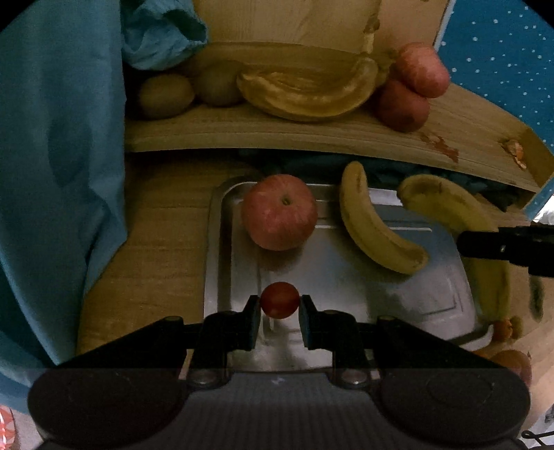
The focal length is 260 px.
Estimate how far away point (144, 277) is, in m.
0.212
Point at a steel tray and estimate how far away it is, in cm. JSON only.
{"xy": [426, 298], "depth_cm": 22.9}
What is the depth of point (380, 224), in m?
0.229
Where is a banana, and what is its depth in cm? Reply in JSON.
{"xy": [376, 230], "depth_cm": 22.6}
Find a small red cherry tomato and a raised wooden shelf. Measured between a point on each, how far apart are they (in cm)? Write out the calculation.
Small red cherry tomato: pixel (279, 299), depth ~ 15.1 cm
Raised wooden shelf: pixel (312, 133), depth ~ 24.2 cm
Difference in the image plane ~ 14.8 cm
Depth difference = 24.2 - 15.1 = 9.1 cm
Distance = sqrt(difference in the image plane**2 + depth difference**2) = sqrt(14.8**2 + 9.1**2) = 17.4 cm
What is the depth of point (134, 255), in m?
0.222
